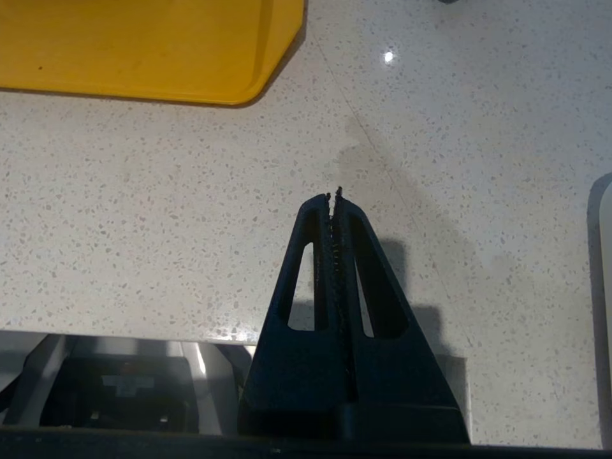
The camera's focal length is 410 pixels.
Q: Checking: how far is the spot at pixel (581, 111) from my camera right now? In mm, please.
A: 355 mm
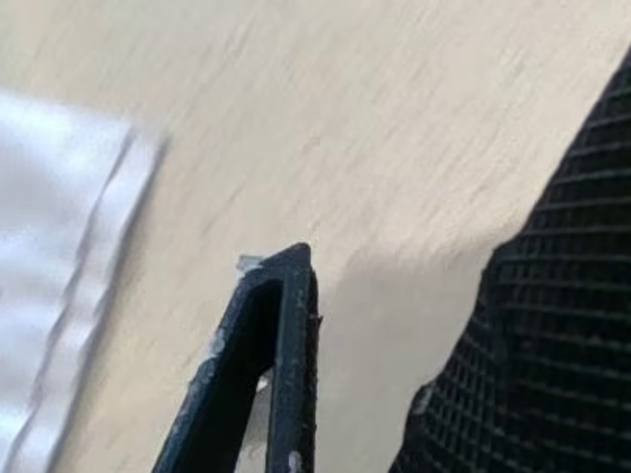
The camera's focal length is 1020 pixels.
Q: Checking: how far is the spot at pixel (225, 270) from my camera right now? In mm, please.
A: 409 mm
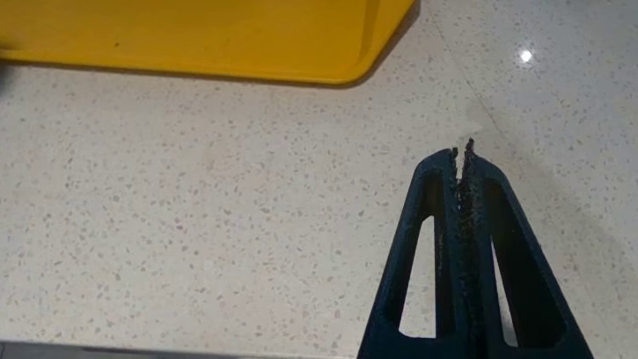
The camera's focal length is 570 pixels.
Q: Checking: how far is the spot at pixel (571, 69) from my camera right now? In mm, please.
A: 397 mm
